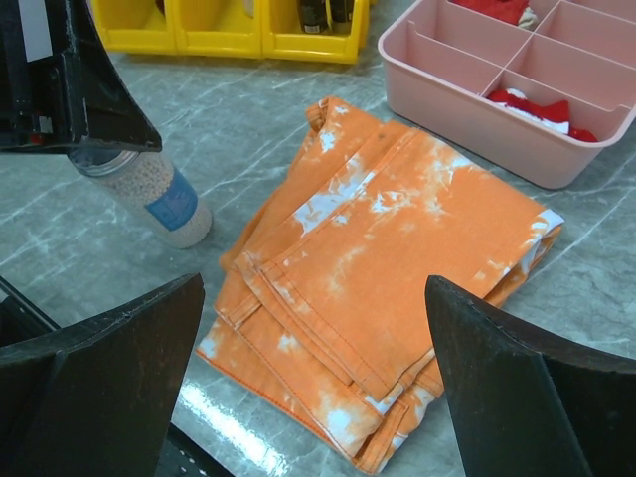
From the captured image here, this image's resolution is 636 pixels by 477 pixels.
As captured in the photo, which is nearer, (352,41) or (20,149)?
(20,149)

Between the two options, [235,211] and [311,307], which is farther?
[235,211]

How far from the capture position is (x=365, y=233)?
361mm

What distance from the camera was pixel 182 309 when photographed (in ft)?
0.426

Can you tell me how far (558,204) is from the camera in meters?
0.383

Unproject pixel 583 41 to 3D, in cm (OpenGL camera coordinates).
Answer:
(28.1, 21.4, -42.2)

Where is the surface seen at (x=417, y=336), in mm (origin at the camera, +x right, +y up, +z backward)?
(72, -78, -307)

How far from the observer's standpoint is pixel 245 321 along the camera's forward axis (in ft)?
1.090

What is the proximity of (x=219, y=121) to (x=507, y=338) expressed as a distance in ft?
1.542

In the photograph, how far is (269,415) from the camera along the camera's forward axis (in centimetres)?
33.4

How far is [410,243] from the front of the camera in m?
0.349

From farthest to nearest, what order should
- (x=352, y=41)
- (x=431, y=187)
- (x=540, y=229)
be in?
(x=352, y=41)
(x=431, y=187)
(x=540, y=229)

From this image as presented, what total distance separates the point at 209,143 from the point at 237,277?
0.685 ft

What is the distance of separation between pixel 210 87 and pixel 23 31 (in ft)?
1.019

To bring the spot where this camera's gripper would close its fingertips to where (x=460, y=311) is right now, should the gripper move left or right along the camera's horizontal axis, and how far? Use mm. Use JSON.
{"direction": "right", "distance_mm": 43}

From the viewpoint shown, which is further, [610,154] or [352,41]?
[352,41]

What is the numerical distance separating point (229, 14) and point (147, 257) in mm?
389

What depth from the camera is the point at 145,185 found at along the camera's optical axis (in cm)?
32.0

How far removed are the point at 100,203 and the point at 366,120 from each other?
1.057 feet

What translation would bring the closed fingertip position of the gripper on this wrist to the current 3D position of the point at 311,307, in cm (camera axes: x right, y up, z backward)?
(-0.7, -4.2, -18.6)

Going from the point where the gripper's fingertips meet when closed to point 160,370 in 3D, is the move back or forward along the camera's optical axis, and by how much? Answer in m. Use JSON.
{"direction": "back", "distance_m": 0.035}

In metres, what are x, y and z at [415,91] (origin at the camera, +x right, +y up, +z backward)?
(0.092, 0.147, -0.396)

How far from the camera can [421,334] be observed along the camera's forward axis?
1.008 feet

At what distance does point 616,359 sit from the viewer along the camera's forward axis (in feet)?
0.238

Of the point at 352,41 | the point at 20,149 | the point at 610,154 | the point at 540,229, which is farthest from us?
the point at 352,41

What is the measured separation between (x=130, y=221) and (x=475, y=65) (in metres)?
0.407

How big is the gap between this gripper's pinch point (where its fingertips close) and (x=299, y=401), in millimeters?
195
